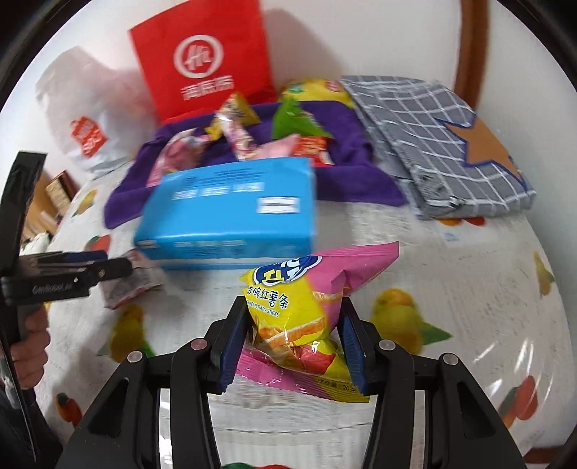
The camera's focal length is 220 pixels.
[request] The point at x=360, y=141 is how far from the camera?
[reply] 22.5 centimetres
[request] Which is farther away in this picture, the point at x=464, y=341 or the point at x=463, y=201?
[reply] the point at x=463, y=201
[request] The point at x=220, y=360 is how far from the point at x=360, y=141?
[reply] 24.6 centimetres
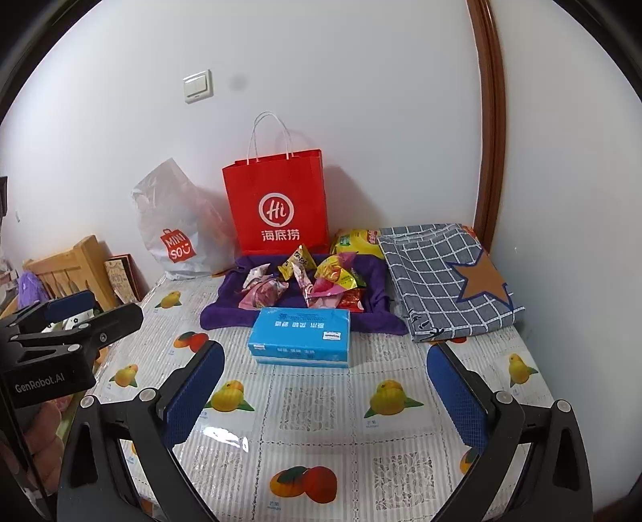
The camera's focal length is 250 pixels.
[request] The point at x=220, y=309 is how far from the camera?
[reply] 45.3 centimetres
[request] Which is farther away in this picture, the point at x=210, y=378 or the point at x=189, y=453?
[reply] the point at x=189, y=453
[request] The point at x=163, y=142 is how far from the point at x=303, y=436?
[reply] 80.7 centimetres
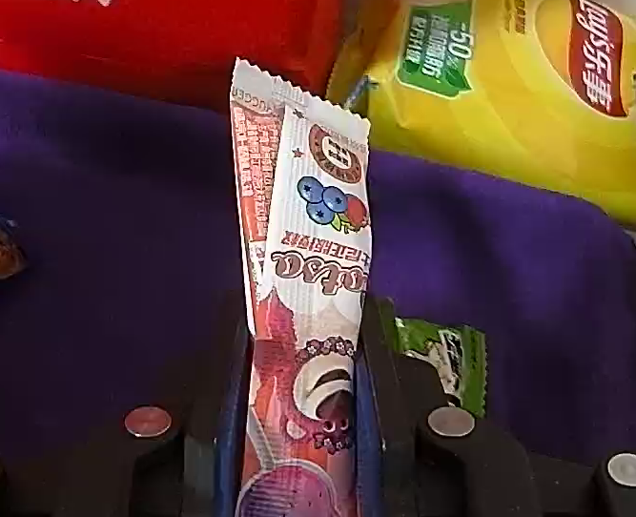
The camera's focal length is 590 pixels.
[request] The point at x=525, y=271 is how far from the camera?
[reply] 19.3 centimetres
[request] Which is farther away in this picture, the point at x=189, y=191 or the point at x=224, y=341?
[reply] the point at x=189, y=191
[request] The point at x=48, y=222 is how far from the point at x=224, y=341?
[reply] 14.0 centimetres
